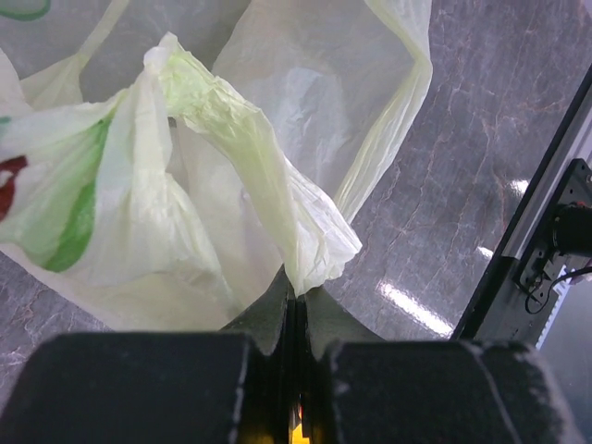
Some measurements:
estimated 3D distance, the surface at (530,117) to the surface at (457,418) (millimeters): 529
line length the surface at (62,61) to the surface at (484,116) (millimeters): 413
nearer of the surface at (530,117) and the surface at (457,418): surface at (457,418)
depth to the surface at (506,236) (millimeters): 459
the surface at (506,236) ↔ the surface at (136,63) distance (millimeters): 449
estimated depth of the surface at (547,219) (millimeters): 473
